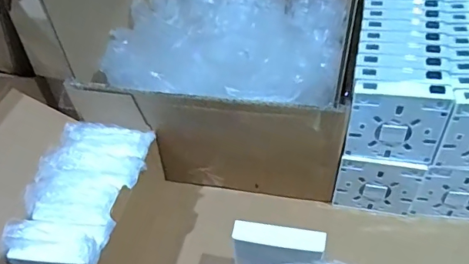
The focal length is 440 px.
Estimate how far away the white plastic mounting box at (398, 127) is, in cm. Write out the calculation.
Edge pixels: (348, 121), (447, 121)
Actual span ≈ 9.8 cm
Span in pixels = 447 - 348 = 99 px
Distance = focal length · actual span / span in pixels = 440 · 9.8 / 99 = 43.6 cm
